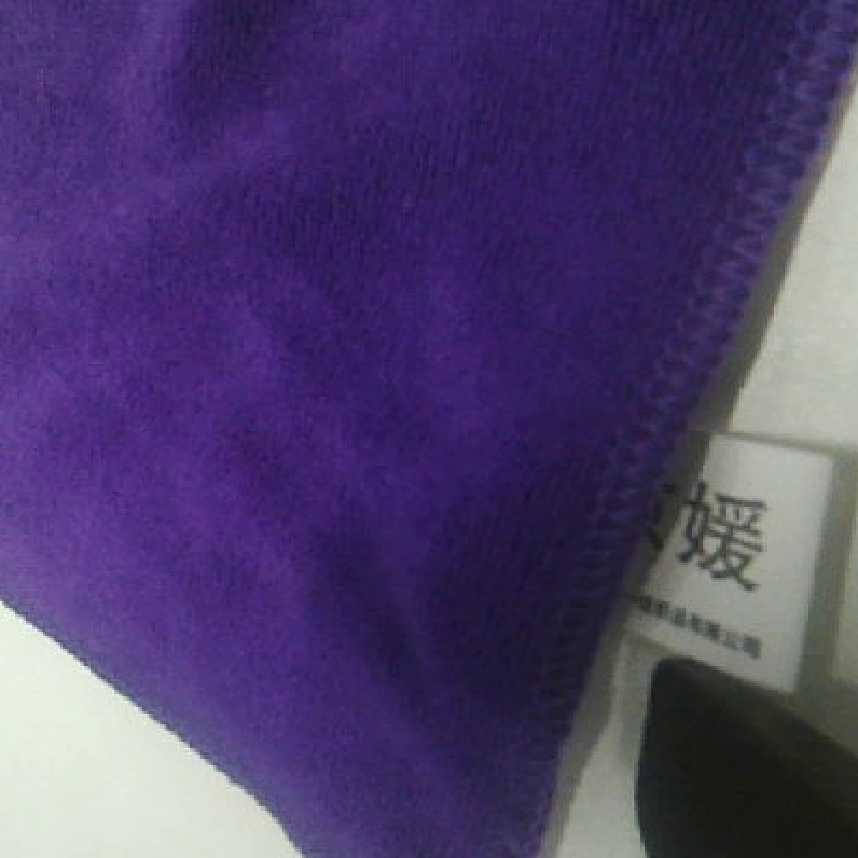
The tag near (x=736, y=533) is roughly 0.02m across.
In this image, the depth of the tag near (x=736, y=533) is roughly 0.11m.
